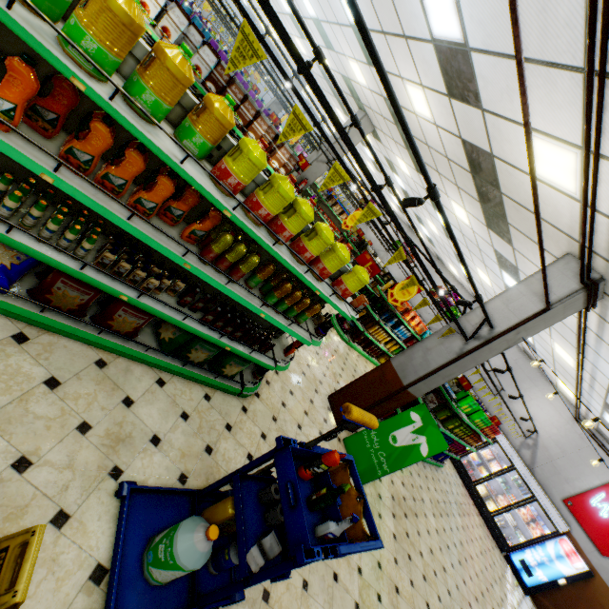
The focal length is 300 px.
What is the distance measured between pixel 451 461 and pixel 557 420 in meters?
4.32

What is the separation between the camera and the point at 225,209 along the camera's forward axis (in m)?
2.25

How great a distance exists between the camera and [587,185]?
3287 millimetres

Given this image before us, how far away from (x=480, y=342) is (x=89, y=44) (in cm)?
581

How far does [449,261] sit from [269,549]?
1556cm

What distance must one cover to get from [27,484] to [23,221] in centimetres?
177

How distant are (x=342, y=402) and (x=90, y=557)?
473 cm

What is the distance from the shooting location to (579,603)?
31.3 ft

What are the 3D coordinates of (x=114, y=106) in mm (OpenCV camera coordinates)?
(-1067, -1115, 1712)

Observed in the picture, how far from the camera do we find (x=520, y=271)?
7484 millimetres

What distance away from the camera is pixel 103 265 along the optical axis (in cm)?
249

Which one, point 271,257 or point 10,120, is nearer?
point 10,120

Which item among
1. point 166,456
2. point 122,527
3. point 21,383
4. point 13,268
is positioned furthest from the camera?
point 166,456

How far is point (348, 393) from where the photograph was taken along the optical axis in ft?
20.3

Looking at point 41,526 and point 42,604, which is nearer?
point 41,526

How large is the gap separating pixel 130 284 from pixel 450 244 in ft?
41.6

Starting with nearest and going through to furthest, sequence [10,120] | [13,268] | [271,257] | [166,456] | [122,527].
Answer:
[10,120] < [122,527] < [13,268] < [166,456] < [271,257]

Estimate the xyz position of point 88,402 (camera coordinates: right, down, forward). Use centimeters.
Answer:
(-182, 83, 257)

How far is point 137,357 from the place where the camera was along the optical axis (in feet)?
10.3

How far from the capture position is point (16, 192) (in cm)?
199

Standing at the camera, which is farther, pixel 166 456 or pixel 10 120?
pixel 166 456

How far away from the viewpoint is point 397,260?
3.52 m

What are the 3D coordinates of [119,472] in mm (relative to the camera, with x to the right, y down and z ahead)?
(-1489, 1351, 2449)
